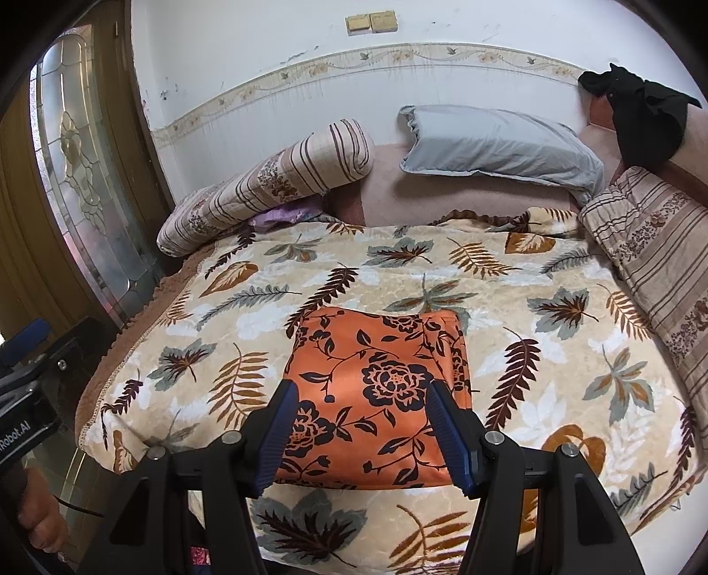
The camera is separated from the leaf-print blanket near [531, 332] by 0.38 meters.
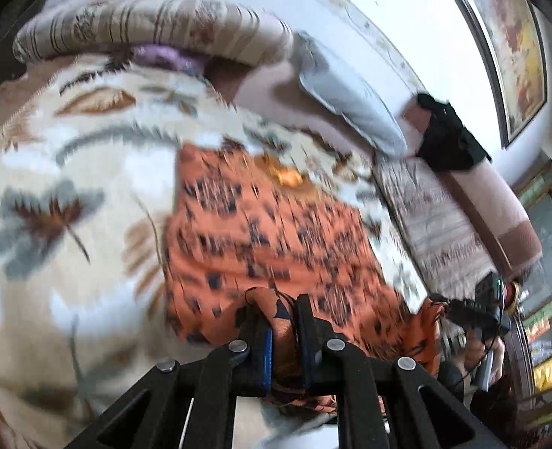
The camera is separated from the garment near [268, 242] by 0.32 meters.
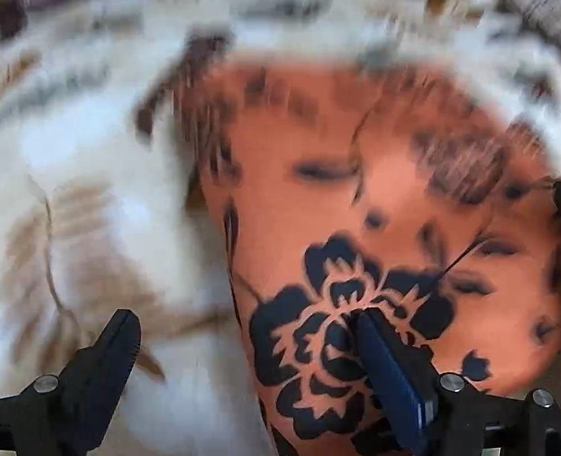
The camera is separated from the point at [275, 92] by 0.18 meters.
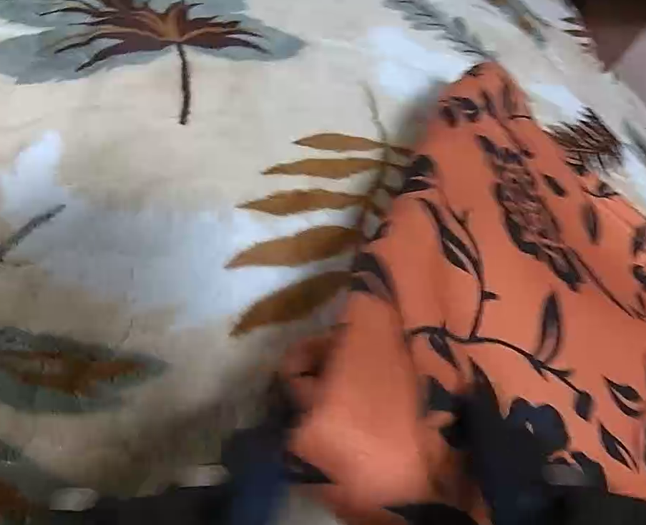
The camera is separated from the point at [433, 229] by 0.14 meters.
